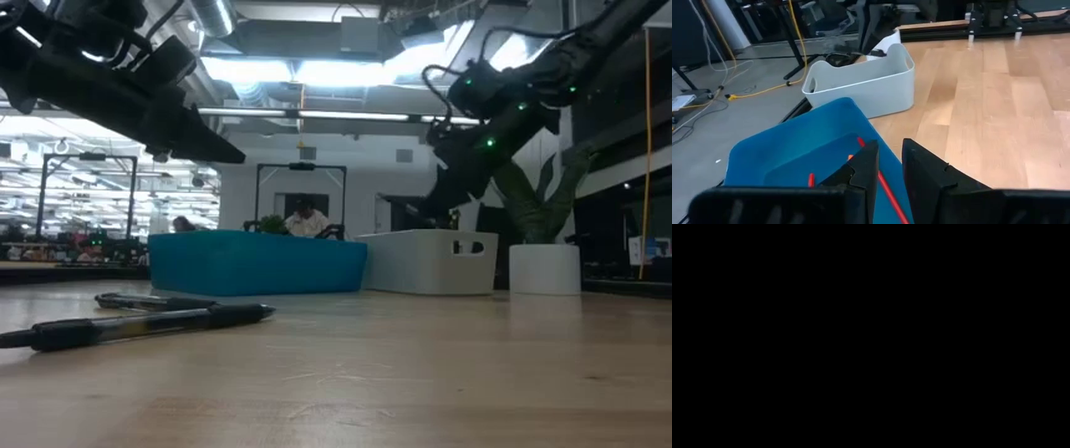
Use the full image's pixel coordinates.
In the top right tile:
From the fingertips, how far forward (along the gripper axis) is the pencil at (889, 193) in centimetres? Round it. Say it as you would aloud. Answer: ten centimetres
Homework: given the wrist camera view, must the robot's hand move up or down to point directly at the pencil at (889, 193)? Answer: down
